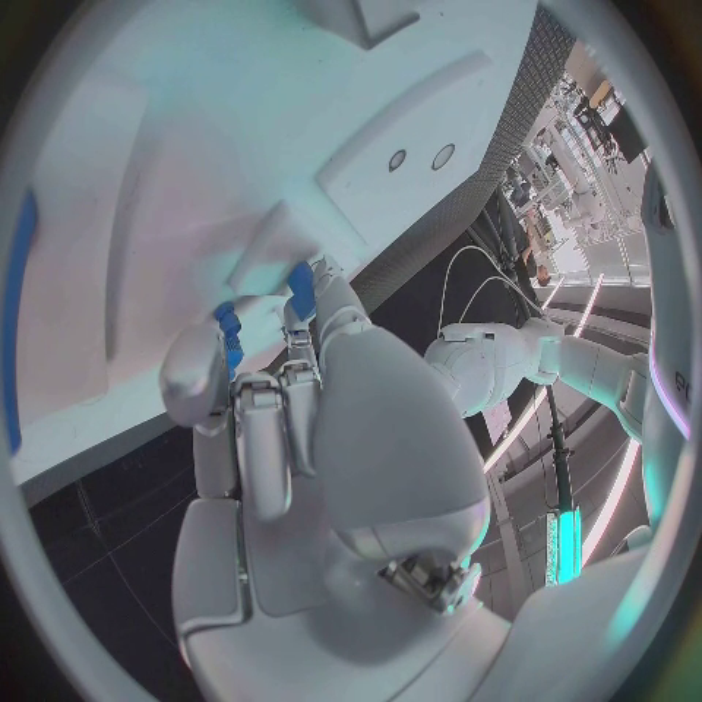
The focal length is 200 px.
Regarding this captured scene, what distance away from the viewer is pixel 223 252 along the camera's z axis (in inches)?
3.14

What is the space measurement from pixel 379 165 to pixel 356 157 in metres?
0.019

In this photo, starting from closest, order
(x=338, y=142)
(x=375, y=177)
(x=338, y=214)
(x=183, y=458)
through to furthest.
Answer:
(x=338, y=142) → (x=375, y=177) → (x=338, y=214) → (x=183, y=458)

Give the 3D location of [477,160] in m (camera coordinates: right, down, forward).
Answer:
(0.138, -0.158, 0.139)

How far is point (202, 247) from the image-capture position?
6.8 centimetres

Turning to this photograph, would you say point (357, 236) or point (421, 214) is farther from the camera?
point (421, 214)

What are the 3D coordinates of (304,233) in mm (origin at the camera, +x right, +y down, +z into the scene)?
(-23, -54, 105)

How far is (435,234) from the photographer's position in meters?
0.314

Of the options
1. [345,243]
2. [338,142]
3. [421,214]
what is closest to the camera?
[338,142]

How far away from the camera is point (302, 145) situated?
6.1 cm

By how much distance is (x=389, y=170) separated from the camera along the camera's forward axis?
0.094m

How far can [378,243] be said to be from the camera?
0.588ft

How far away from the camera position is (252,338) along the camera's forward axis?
187 mm

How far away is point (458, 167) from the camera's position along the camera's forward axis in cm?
13.2

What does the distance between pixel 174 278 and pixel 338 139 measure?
89 millimetres

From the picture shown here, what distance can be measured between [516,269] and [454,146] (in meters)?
0.616

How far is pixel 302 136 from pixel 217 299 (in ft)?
0.279

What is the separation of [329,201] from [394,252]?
18.8cm

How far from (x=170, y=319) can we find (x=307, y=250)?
3.48 inches

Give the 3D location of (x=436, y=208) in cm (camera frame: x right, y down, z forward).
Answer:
(12.0, -14.8, 21.4)

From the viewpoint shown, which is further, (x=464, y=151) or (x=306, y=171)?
(x=464, y=151)

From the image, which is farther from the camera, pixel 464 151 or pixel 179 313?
pixel 464 151

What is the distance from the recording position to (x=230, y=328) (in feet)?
0.367
